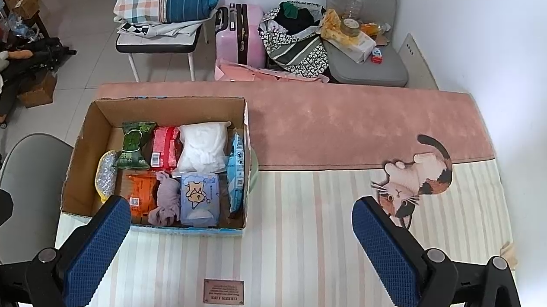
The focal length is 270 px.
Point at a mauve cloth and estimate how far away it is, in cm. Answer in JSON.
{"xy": [303, 125], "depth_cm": 60.1}
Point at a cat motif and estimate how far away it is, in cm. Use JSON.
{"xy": [428, 176], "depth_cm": 51.9}
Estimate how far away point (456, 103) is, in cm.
63.7
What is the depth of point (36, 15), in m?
1.521
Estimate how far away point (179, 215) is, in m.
0.452
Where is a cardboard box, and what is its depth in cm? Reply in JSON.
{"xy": [37, 92], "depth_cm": 145.4}
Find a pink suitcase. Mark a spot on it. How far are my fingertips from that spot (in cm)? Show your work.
Where the fingertips would meet: pixel (242, 194), depth ≈ 12.9 cm
Pink suitcase: pixel (239, 43), depth ≈ 114.2 cm
Ahead = object depth - fingertip depth = 114.2 - 12.9 = 101.3 cm
Right of the fingertips ≈ -0.4 cm
Down from the fingertips ≈ -37.9 cm
Distance = √(ahead² + right² + down²) = √(101.3² + (-0.4)² + (-37.9)²) = 108.2 cm
